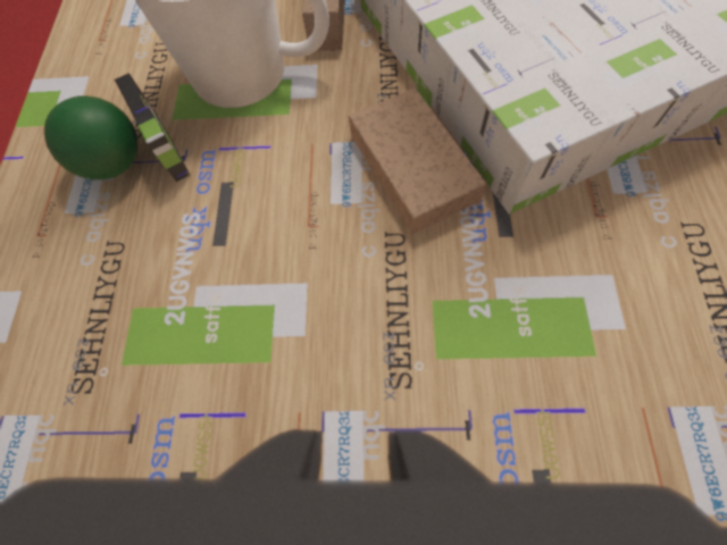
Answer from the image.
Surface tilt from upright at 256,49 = 6 degrees
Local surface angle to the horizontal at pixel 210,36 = 85 degrees
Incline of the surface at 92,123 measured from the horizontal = 37 degrees
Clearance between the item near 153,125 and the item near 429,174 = 12.1 cm
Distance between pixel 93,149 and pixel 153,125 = 4.2 cm
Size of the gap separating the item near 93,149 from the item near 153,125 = 0.5 cm
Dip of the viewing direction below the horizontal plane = 66 degrees
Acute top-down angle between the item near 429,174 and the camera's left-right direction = 64 degrees
